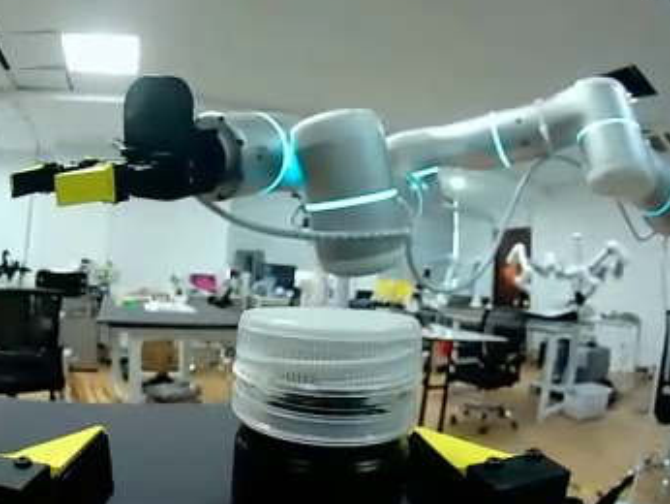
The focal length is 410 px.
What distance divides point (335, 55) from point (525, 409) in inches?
150.70

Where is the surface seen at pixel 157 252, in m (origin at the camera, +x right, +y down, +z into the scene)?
(-1.828, -0.002, 3.988)

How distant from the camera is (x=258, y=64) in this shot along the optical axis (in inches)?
108.40

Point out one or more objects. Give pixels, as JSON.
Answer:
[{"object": "cap", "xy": [324, 371]}]

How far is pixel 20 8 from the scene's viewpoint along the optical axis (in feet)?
5.152

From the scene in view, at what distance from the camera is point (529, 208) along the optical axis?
5916mm

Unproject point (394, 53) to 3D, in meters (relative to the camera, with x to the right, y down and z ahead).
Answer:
(0.456, -1.348, 2.574)

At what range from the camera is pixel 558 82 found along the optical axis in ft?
8.667

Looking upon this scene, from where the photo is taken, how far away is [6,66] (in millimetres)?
2124

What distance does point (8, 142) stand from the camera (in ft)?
10.855

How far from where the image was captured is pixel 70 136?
3502 mm

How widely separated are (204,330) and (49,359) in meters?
0.811

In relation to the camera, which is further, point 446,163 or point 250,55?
point 250,55

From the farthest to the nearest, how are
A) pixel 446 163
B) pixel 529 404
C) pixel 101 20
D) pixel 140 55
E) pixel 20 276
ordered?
1. pixel 529 404
2. pixel 20 276
3. pixel 140 55
4. pixel 101 20
5. pixel 446 163

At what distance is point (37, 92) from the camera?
2573 mm

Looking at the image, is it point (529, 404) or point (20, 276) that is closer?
point (20, 276)

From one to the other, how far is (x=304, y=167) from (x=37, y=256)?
422.2cm

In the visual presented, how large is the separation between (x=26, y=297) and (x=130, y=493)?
169.4 cm
